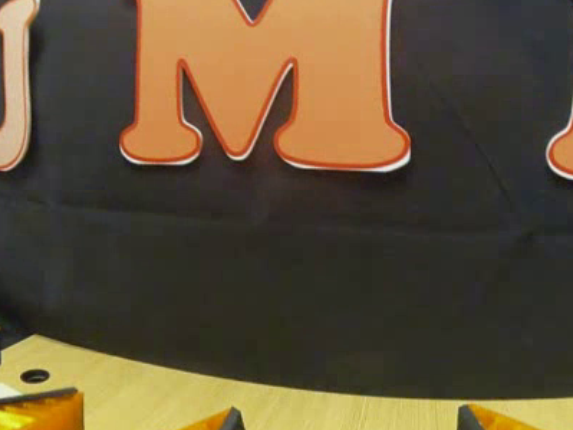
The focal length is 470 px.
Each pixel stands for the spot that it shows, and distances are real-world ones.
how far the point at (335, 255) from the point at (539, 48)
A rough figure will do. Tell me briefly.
Approximately 33 centimeters.
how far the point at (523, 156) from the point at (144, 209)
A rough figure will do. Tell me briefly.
Approximately 44 centimeters.
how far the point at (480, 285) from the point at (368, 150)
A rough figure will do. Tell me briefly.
Approximately 21 centimeters.
